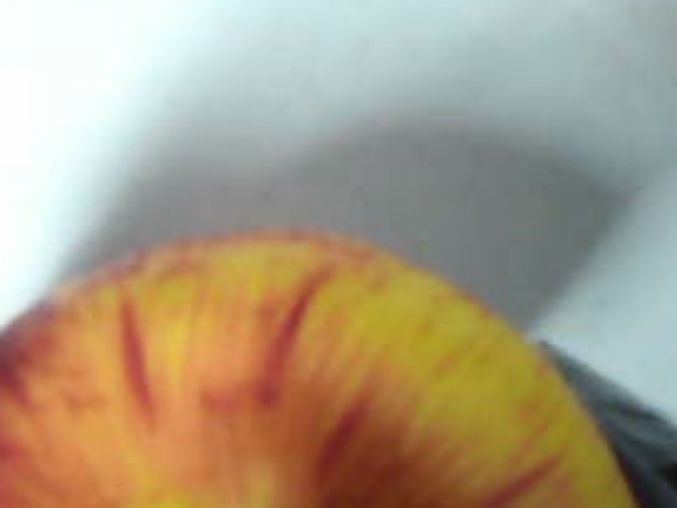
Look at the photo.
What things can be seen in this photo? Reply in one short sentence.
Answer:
There is a round yellow and red fruit that looks like an apple, a pale surface with a grey shadow on it, and something dark at the right edge.
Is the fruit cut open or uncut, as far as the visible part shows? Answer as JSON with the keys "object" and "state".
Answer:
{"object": "fruit", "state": "uncut"}
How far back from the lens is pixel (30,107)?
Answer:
5.6 inches
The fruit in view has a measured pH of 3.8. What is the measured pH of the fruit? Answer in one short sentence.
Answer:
The fruit's measured pH is 3.8.
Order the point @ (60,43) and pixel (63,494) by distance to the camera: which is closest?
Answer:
pixel (63,494)
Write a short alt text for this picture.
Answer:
Close-up of a streaked fruit against a pale surface
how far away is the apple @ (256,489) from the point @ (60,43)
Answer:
3.0 inches
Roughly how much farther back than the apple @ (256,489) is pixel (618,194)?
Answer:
2.4 inches
